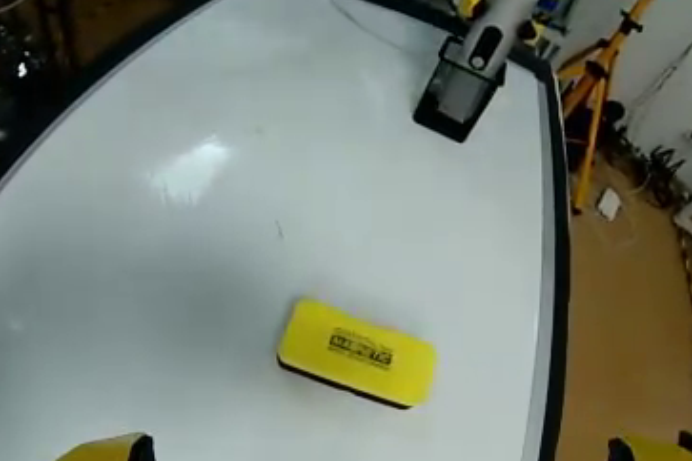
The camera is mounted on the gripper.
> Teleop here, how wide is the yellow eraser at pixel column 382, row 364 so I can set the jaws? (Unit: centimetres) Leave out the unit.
5
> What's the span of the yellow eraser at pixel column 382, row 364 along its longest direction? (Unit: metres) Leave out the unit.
0.11
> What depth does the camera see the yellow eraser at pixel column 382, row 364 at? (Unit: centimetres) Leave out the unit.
28
